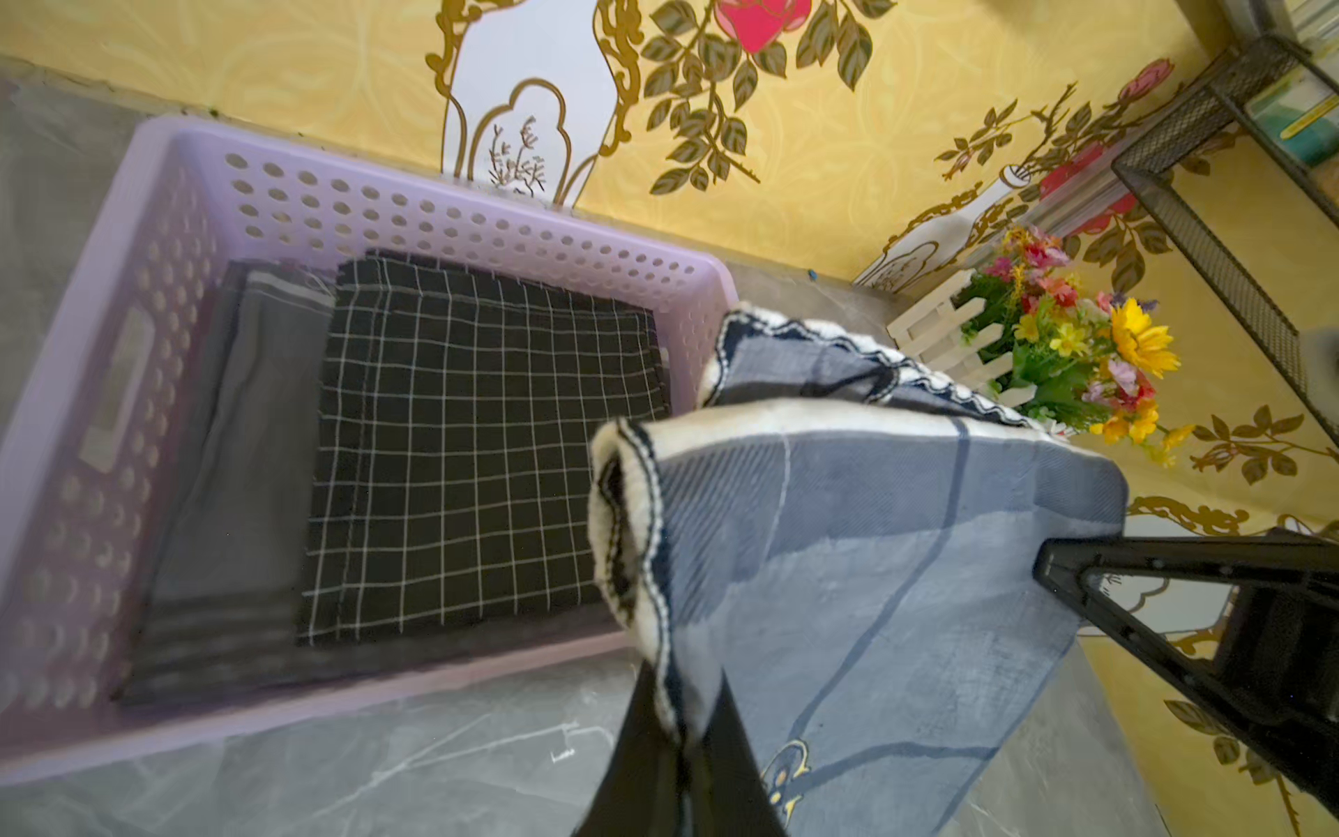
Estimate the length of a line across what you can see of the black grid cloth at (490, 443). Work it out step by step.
Actual size ~ 21.0 cm
Opposite edges: (473, 622), (506, 276)
Apparent size = sqrt((506 - 473)**2 + (622 - 276)**2) = 348 px
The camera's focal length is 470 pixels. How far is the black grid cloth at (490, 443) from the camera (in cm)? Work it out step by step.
Distance from the camera = focal length * actual size / apparent size = 470 * 21.0 / 348 = 28.4 cm
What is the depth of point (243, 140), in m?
0.238
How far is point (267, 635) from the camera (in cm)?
20.9
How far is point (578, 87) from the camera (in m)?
0.381
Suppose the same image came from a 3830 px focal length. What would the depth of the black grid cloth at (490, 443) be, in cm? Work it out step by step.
Distance from the camera = focal length * actual size / apparent size = 3830 * 21.0 / 348 = 231.1 cm
